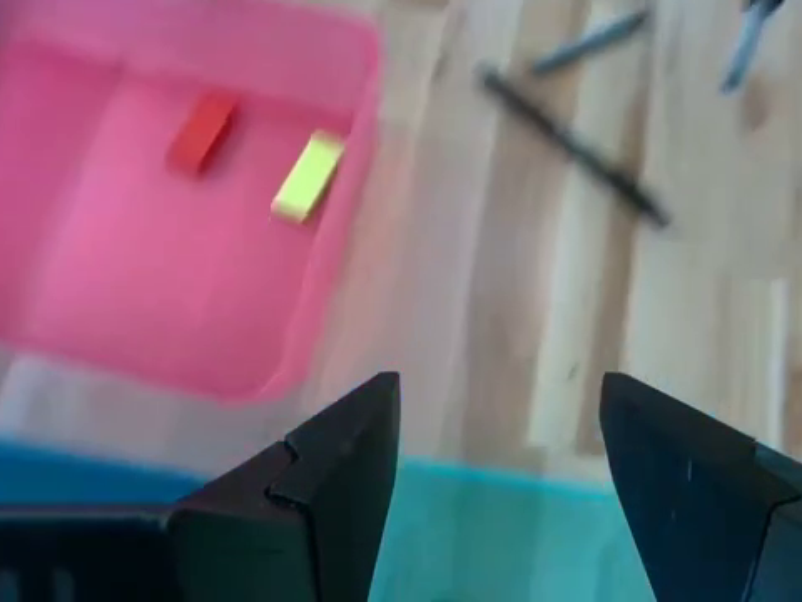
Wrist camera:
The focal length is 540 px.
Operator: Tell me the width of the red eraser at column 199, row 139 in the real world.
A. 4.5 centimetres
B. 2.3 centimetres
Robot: B. 2.3 centimetres
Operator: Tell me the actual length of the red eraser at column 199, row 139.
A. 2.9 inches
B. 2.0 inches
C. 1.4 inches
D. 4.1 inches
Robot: B. 2.0 inches
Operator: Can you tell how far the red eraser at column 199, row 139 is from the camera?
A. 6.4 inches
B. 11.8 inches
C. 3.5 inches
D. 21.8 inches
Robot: B. 11.8 inches
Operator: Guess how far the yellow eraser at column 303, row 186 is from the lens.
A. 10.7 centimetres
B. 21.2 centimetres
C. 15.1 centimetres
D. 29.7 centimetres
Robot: D. 29.7 centimetres
